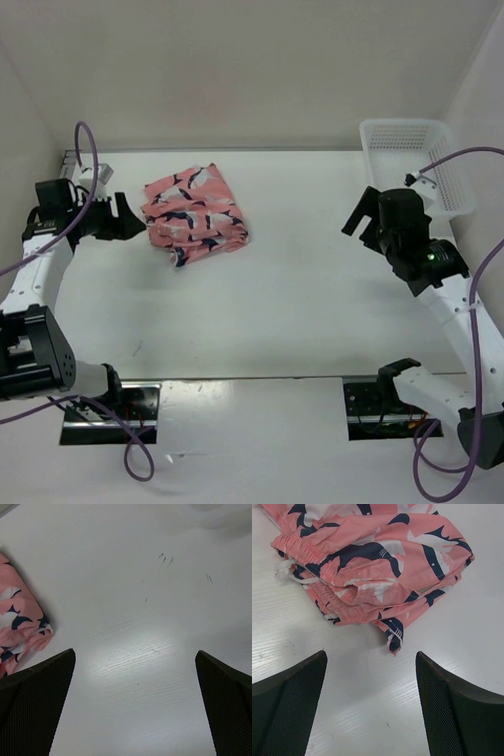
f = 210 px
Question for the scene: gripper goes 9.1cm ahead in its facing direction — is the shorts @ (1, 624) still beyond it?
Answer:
Yep
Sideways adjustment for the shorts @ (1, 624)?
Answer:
29cm left
